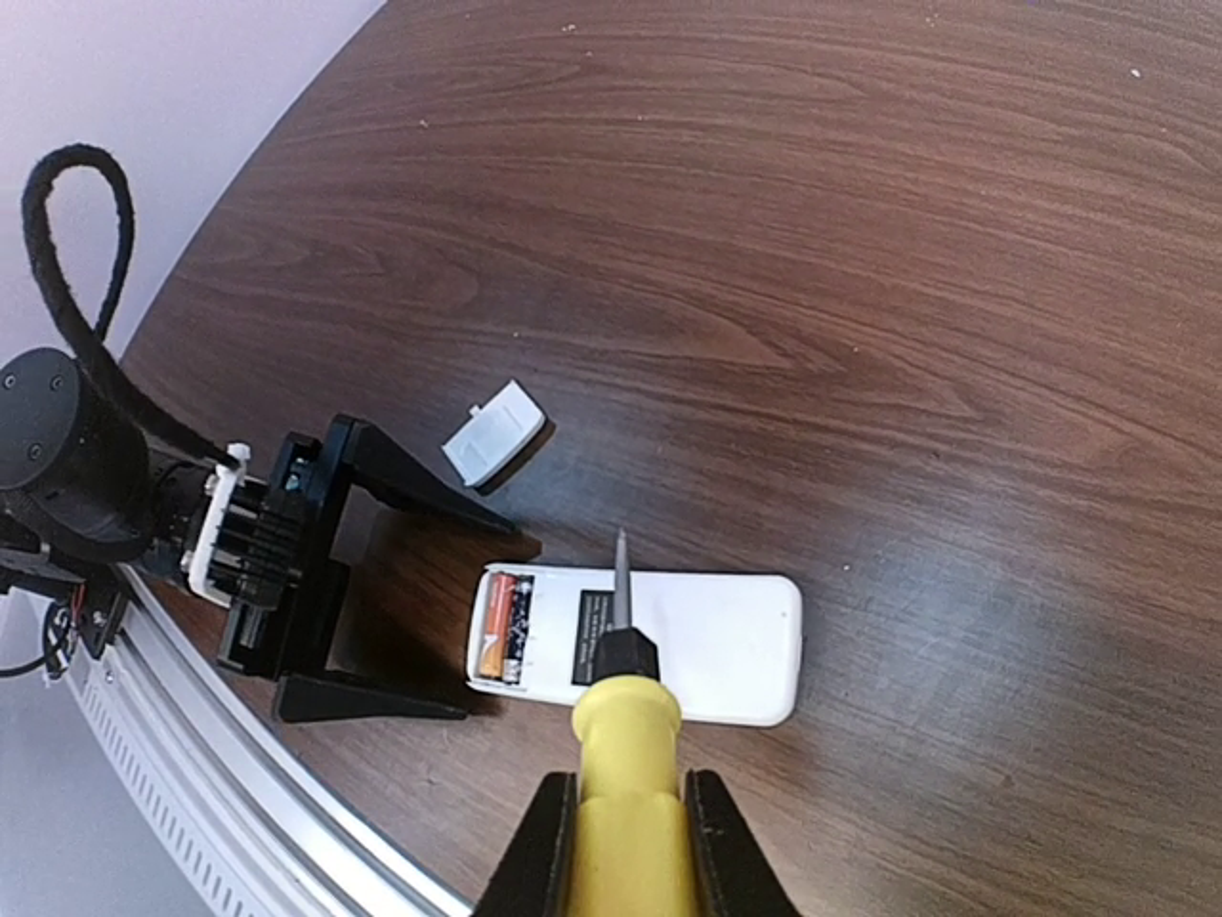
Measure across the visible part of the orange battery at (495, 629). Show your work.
Actual size ~ 4.2 cm
Edges: (489, 676), (504, 574)
Size in the image = sqrt((504 - 489)**2 + (676 - 574)**2) = 103 px
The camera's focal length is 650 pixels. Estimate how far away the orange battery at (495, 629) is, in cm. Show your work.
Depth = focal length * actual size / size in the image = 650 * 4.2 / 103 = 26.5 cm
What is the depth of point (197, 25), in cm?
49.3
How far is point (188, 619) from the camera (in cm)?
34.4
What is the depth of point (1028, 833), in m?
0.169
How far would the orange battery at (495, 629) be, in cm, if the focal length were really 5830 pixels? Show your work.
Depth = focal length * actual size / size in the image = 5830 * 4.2 / 103 = 237.7 cm
